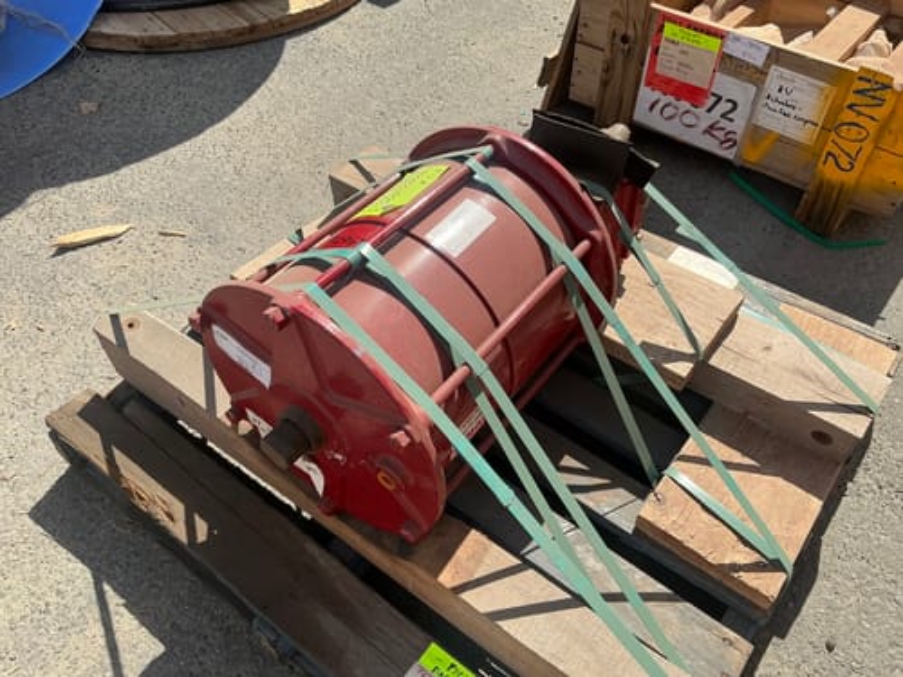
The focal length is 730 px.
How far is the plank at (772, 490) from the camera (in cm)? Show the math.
Edge pixels: (771, 434), (700, 571)
Actual size ≈ 26.8 cm
Apparent size = √((771 - 700)² + (571 - 434)²) = 154 px
Depth = focal length × actual size / apparent size = 730 × 26.8 / 154 = 127.0 cm
